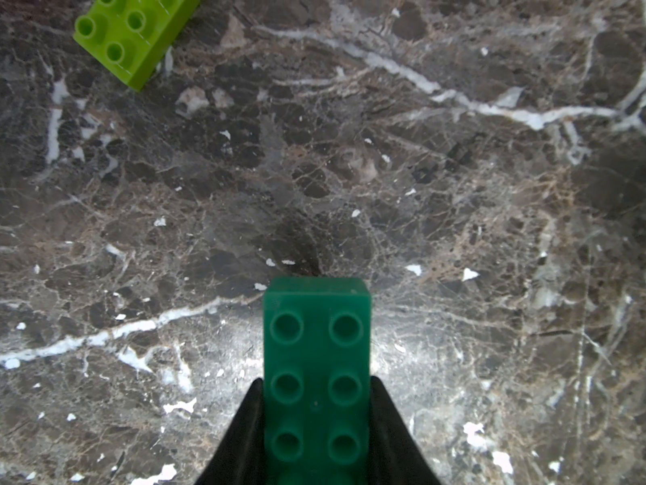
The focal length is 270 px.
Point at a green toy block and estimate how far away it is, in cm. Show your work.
Position in the image: (315, 310)
Opposite edges: (264, 381), (369, 381)
Size in pixels = 369 - 264 = 105 px
Actual size ≈ 3.0 cm
Depth = focal length · actual size / size in pixels = 270 · 3.0 / 105 = 7.7 cm
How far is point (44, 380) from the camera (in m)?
0.149
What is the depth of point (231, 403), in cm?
14.8
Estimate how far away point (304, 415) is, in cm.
7.8
